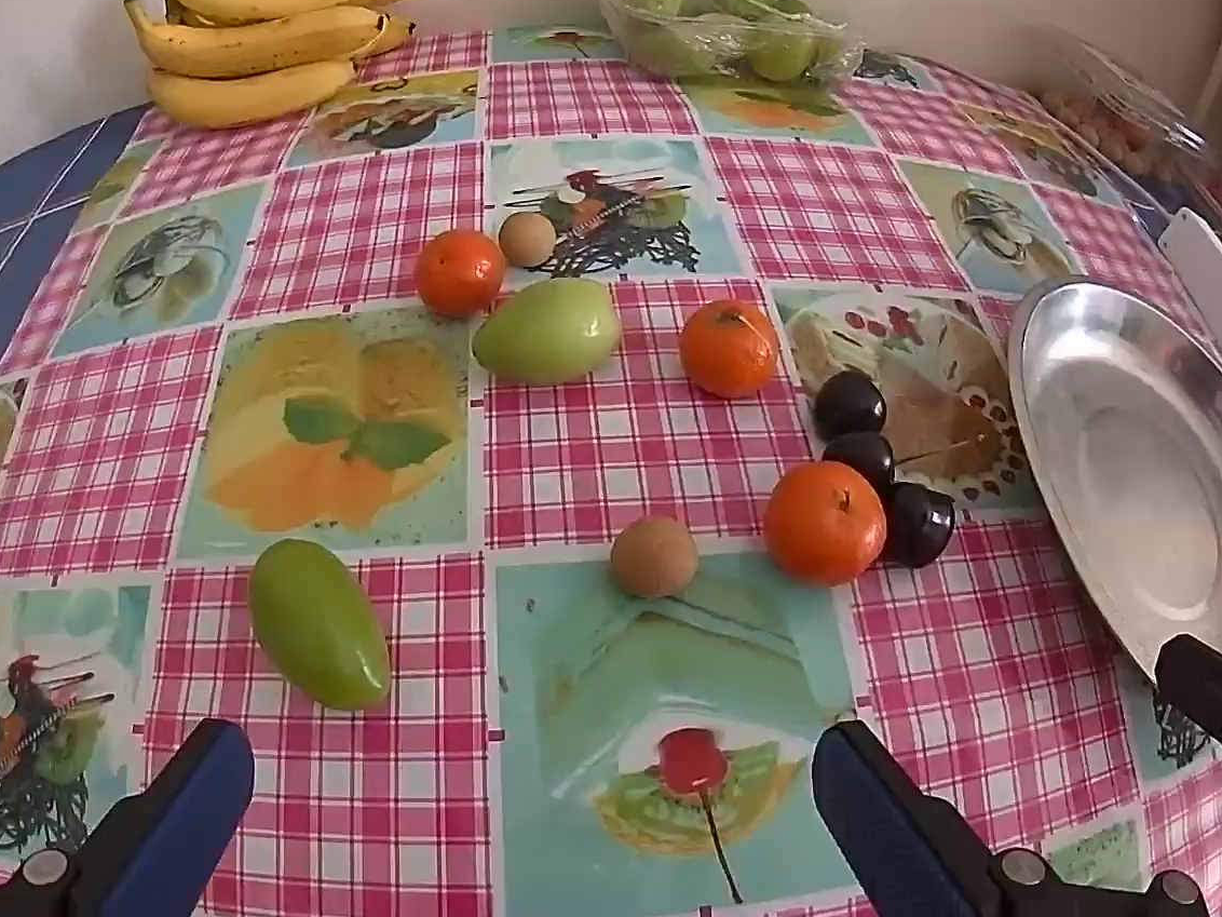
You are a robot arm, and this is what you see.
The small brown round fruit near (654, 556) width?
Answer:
Around 1 inch across.
